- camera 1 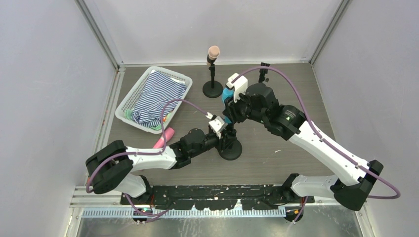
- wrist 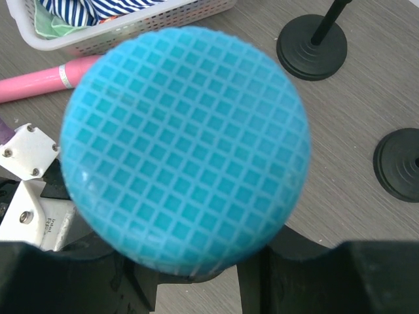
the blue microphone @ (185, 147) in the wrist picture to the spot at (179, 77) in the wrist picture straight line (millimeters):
17
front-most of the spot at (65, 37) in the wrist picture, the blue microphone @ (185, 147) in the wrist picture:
blue microphone @ (185, 147) in the wrist picture
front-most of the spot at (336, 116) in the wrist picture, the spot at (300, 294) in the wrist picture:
spot at (300, 294) in the wrist picture
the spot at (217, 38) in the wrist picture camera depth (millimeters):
71
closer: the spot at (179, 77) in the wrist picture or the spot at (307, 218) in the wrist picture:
spot at (179, 77) in the wrist picture
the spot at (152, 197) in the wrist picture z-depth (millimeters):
62
